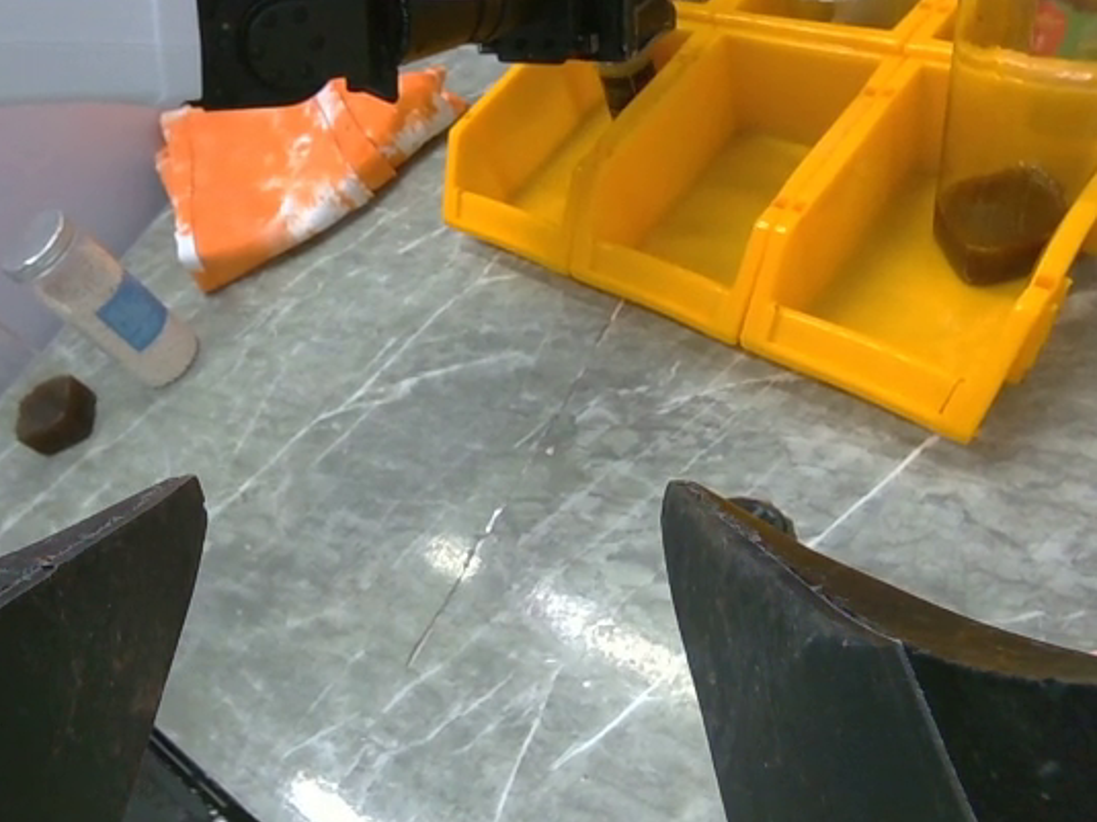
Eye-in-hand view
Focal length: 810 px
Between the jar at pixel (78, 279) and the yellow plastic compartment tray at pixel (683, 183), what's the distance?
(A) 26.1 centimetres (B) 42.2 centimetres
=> (B) 42.2 centimetres
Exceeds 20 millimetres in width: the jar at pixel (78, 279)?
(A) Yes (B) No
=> (A) Yes
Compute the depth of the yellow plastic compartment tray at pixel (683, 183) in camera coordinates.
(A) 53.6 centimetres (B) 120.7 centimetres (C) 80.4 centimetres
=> (A) 53.6 centimetres
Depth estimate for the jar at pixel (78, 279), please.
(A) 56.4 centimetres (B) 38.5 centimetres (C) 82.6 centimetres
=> (A) 56.4 centimetres
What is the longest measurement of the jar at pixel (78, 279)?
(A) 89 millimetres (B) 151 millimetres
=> (B) 151 millimetres
